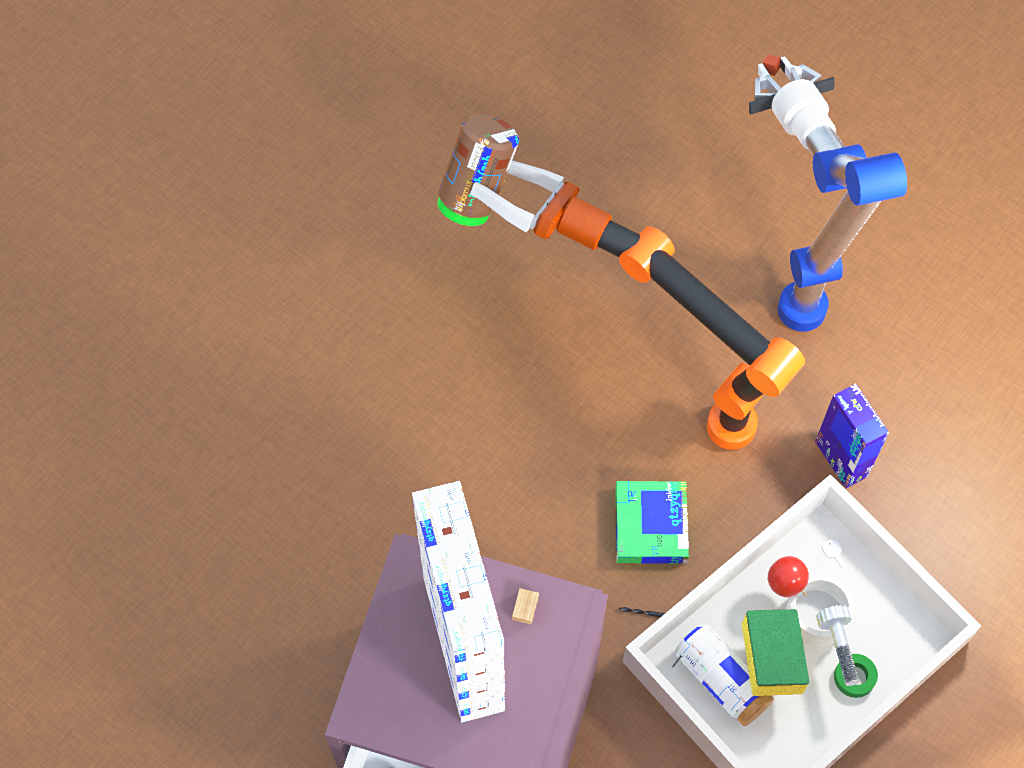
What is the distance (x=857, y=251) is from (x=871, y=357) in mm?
187

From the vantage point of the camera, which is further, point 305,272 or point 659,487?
point 305,272

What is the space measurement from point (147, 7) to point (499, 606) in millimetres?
1353

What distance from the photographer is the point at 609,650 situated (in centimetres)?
258.6

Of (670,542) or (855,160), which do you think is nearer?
(855,160)

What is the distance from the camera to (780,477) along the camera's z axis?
2.699 m

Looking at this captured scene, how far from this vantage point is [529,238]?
9.419ft

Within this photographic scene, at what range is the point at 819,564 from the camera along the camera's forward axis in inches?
103.84

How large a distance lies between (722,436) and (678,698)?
421 mm

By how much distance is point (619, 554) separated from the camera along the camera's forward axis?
2.614m

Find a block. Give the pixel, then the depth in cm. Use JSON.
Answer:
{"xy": [525, 606], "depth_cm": 226.0}

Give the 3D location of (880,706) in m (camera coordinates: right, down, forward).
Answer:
(0.507, 0.443, 2.475)

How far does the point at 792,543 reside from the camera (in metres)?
2.651

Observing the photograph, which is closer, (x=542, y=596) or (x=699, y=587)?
(x=542, y=596)

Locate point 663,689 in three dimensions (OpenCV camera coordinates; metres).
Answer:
(0.209, 0.422, 2.488)

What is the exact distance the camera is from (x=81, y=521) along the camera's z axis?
8.757 feet

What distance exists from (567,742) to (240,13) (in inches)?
56.44

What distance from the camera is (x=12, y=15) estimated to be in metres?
3.053
